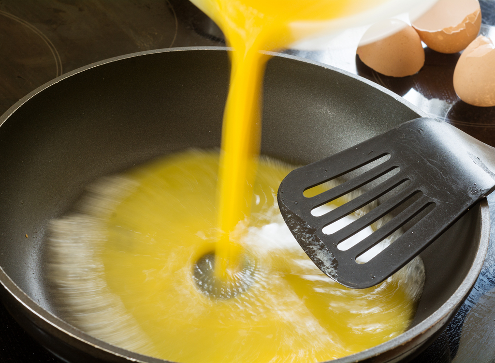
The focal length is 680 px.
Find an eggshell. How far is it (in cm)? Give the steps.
Pixel: (393, 50)
Endpoints: (357, 47), (424, 53)
Apparent size = √((424 - 357)² + (53 - 47)²) = 67 px
Real size ≈ 4.4 cm
Depth = focal length × real size / apparent size = 680 × 4.4 / 67 = 44.7 cm
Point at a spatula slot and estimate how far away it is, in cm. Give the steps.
Pixel: (362, 201)
Endpoints: (314, 226), (408, 178)
Apparent size = √((408 - 314)² + (226 - 178)²) = 106 px
Real size ≈ 5.3 cm
Depth = focal length × real size / apparent size = 680 × 5.3 / 106 = 34.0 cm
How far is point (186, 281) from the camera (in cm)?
34.6
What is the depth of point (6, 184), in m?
0.348
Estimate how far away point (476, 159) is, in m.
0.348
